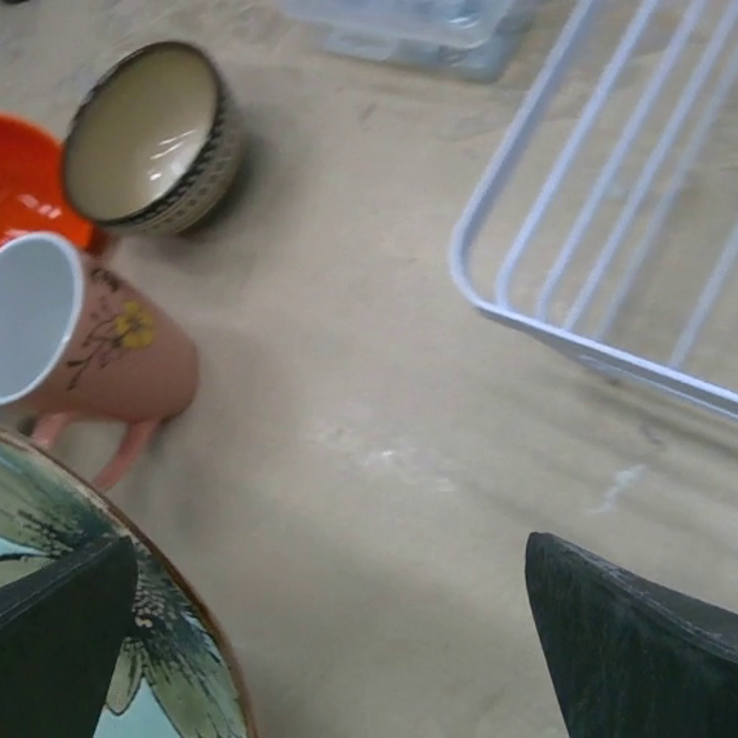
To tow the brown bowl at (159, 137) toward the nearer side edge of the picture, do you pull it right?
no
Which way should the gripper move sideways to back away from the salmon-pink mug, left or right, from the camera's view?
right
